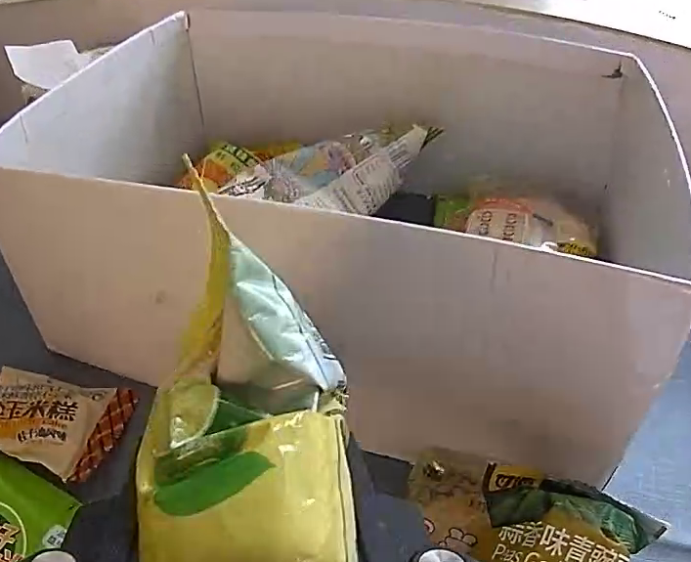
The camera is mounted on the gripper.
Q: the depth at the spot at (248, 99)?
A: 15.3 inches
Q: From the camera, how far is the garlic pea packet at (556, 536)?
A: 6.5 inches
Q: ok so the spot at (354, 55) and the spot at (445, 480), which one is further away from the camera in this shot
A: the spot at (354, 55)
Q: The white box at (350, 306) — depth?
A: 7.9 inches
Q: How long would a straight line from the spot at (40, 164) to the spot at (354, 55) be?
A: 7.6 inches
